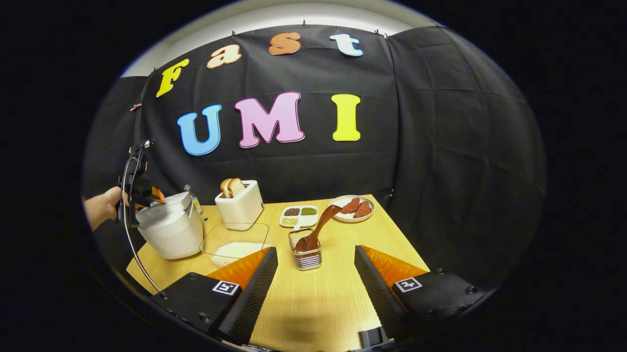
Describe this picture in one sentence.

A gripper faces a wooden table holding a white toaster with bread, a white pot-like container, a small wire basket and some dishes, with black curtains and colourful letters behind, while a hand reaches in from the left.

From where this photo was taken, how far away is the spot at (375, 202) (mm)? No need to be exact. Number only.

684

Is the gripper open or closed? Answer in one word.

Open

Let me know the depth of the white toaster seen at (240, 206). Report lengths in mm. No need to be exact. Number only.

534

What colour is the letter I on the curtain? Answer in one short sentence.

The letter I is yellow.

